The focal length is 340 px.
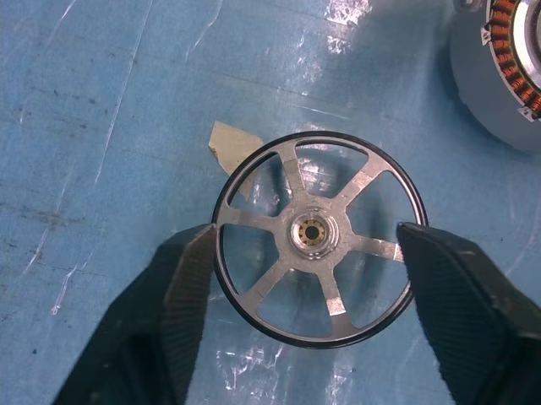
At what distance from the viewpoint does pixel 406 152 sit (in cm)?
15.6

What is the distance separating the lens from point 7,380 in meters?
0.147

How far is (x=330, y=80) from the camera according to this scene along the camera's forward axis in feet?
0.513

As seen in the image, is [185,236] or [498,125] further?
[498,125]

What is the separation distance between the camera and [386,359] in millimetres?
154

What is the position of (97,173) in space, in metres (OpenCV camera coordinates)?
(-0.080, -0.015, 0.151)

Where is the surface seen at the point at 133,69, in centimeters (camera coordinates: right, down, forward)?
(-6.5, -6.4, 15.3)

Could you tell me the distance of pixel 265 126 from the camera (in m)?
0.154

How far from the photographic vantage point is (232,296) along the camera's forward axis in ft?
0.427

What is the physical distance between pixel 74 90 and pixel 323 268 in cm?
13.8

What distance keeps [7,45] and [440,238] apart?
0.199m

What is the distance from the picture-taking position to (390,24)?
0.159m

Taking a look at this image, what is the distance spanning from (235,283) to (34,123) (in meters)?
0.119

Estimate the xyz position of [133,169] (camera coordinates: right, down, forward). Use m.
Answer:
(-0.064, -0.017, 0.151)

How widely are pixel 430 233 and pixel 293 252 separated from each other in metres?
0.052

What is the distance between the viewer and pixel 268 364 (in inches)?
5.94

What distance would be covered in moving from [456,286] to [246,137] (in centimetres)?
10.9

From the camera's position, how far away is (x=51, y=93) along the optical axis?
0.495 feet

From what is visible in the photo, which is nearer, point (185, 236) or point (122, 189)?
point (185, 236)
